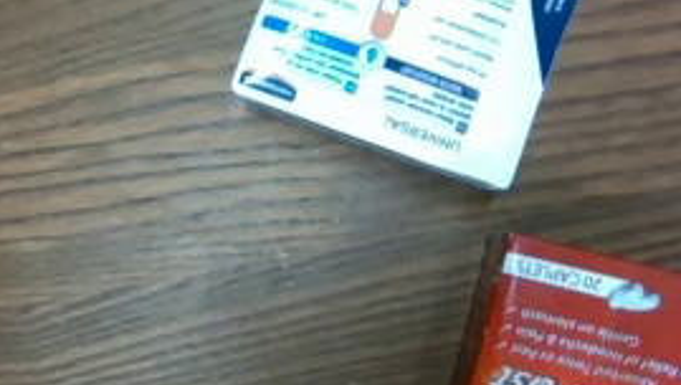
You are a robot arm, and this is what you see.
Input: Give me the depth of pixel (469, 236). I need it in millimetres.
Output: 271 mm, roughly.
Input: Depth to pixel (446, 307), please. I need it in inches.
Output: Depth: 10.7 in.
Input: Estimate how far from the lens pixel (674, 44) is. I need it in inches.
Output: Somewhere near 10.8 in.
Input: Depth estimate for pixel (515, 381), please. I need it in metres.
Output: Roughly 0.235 m.
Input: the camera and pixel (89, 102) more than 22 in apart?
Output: No.
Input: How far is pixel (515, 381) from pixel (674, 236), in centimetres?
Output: Close to 7.4 cm.
